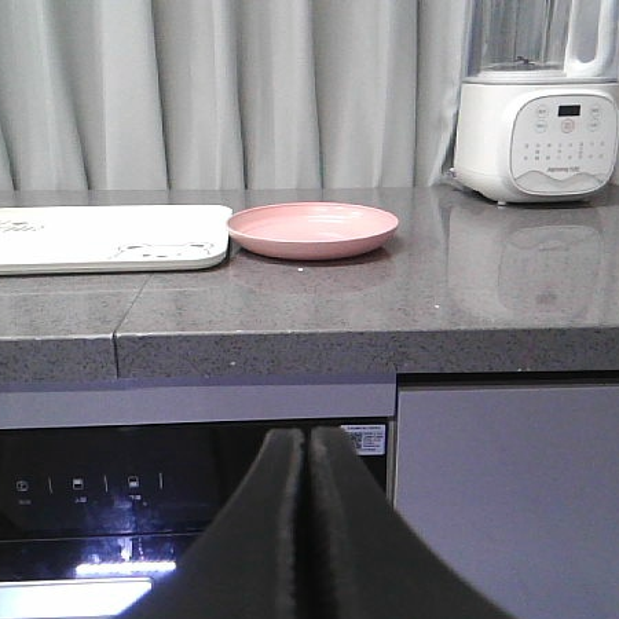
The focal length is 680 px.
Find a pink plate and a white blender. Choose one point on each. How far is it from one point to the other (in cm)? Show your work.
Pink plate: pixel (300, 230), depth: about 83.3 cm
White blender: pixel (538, 123), depth: about 91.6 cm
Gap in the image plane: about 35.1 cm
Depth gap = 91.6 - 83.3 = 8.3 cm
Distance = sqrt(gap in the image plane^2 + depth gap^2) = sqrt(35.1^2 + 8.3^2) = 36.1 cm
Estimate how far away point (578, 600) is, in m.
0.66
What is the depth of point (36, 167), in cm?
113.6
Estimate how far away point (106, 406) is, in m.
0.57
